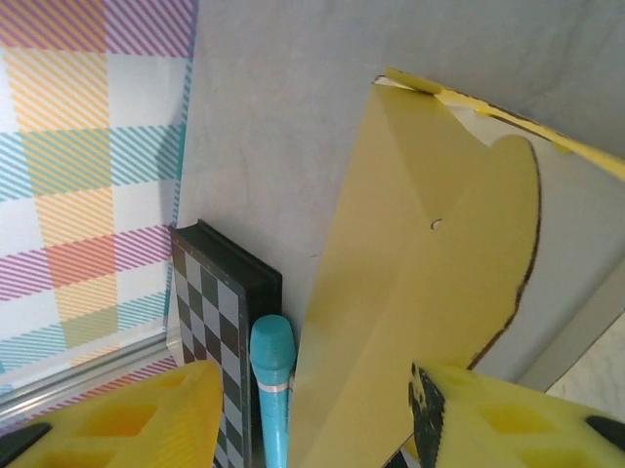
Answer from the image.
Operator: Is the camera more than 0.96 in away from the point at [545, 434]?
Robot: Yes
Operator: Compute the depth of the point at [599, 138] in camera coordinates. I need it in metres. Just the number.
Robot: 0.162
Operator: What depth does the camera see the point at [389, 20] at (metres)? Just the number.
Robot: 0.225
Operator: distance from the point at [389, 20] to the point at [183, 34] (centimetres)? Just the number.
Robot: 29.2
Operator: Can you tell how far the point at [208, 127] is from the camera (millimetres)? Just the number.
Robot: 426
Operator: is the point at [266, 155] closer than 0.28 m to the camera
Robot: No
